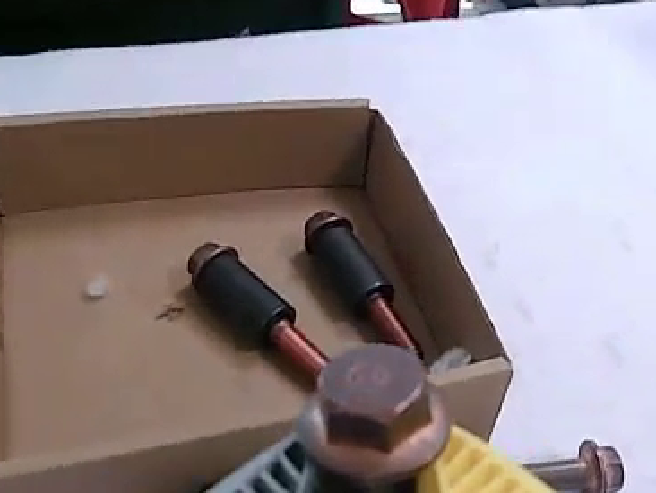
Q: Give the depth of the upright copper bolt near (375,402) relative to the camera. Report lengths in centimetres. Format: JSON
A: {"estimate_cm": 11.3}
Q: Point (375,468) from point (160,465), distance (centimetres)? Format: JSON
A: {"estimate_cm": 15.6}
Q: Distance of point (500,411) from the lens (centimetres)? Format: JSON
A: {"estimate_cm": 30.3}
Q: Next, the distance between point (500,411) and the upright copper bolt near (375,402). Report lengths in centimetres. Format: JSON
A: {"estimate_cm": 20.4}
